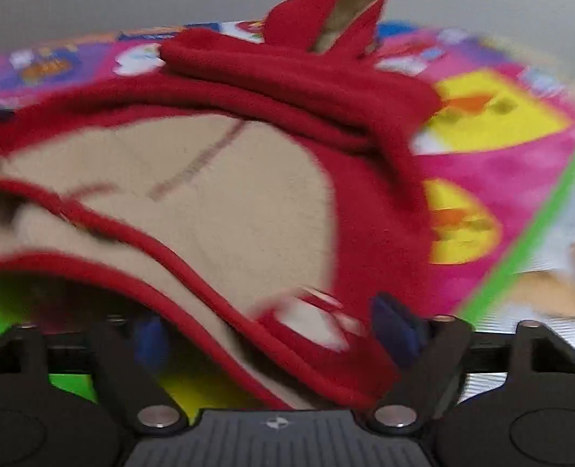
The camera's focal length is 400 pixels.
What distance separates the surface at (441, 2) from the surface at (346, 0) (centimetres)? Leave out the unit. 56.7
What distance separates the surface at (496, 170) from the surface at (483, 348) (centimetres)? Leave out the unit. 32.2
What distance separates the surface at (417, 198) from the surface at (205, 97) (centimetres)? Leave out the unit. 22.0
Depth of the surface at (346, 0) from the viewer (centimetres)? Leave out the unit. 53.9
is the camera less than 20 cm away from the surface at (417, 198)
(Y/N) N.
